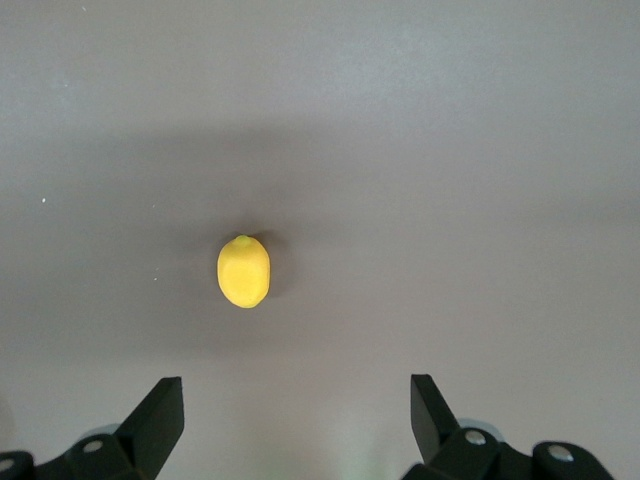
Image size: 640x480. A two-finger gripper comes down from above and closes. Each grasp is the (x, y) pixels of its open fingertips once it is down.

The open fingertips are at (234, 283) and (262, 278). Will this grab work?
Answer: No

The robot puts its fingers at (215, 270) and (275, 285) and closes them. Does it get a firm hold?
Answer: Yes

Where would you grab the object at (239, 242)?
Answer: [[213, 269], [279, 268]]

